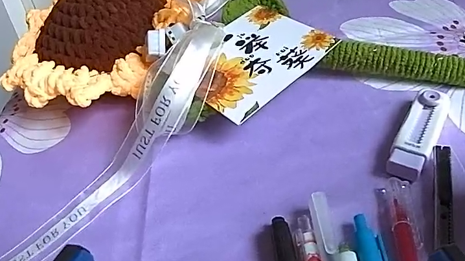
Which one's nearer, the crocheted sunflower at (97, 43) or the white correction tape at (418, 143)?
The nearer one is the white correction tape.

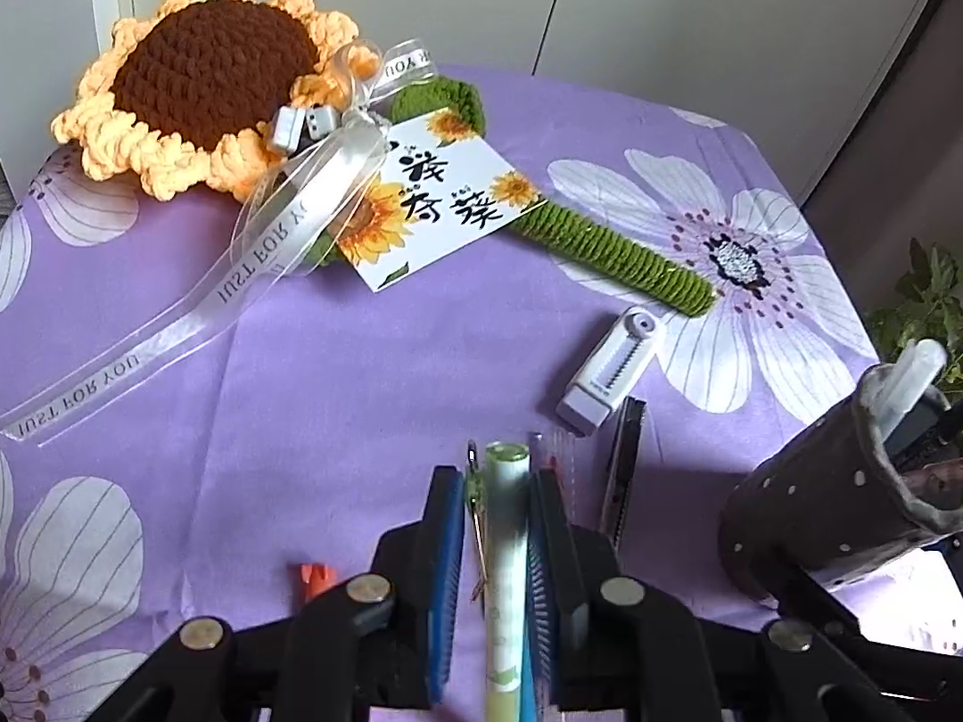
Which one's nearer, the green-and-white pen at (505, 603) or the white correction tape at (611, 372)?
The nearer one is the green-and-white pen.

